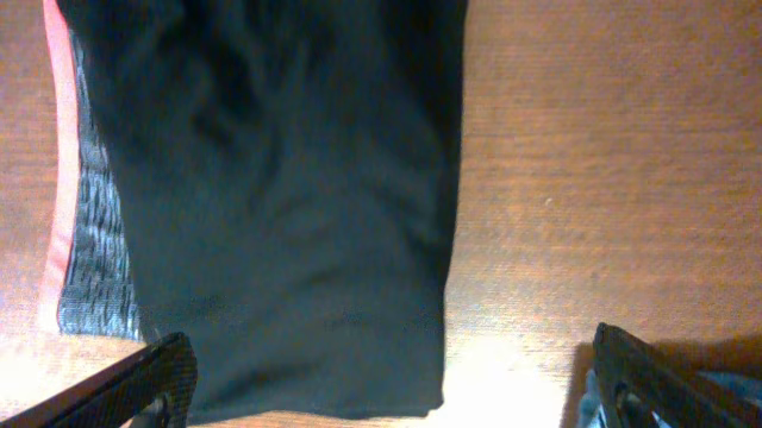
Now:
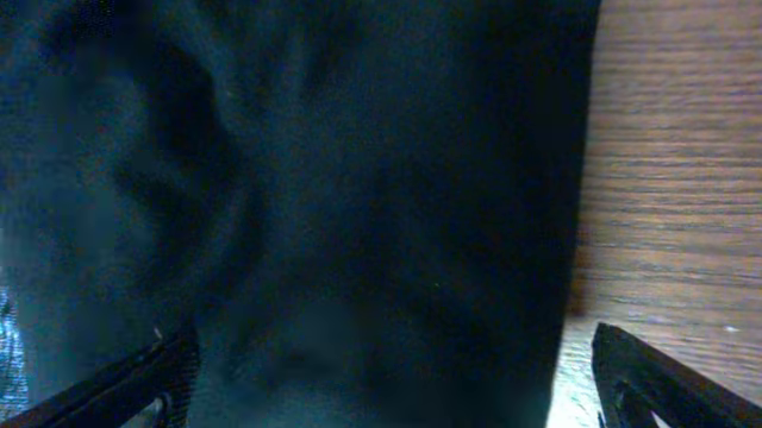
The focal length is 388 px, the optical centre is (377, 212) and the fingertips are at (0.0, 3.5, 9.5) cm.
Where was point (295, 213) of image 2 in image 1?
[300, 147]
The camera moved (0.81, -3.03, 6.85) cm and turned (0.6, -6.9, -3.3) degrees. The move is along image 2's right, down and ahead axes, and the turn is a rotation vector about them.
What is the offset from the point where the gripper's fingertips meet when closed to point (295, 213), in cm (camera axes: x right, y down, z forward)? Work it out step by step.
Same point in image 1: (300, 147)
Lens distortion: small
Without the rotation = (300, 147) rotated by (-0.6, 6.9, 3.3) degrees = (351, 149)
Shift in y = 149 − 213 = -64 px
Pixels from centre = 149 − 212 = -63 px
Depth = (focal length × move down − pixels from centre × move ahead) ÷ shift = (388 × (-3.03) − (-63) × 6.85) ÷ (-64) = (-1175.64 − (-431.55)) ÷ (-64) = -744.09 ÷ (-64) = 11.6 cm
Right of the camera = (x − centre x) × depth ÷ focal length = (295 − 377) × 11.6 ÷ 388 = -2.5 cm
Down from the camera = (y − centre y) × depth ÷ focal length = (213 − 212) × 11.6 ÷ 388 = 0.0 cm
Offset = (right, down, depth) − fingertips = (-2.5, 0.0, 11.6) − (0.0, 3.5, 9.5) = (-2.5, -3.5, 2.1) cm
Is that point where the fingertips would close? no
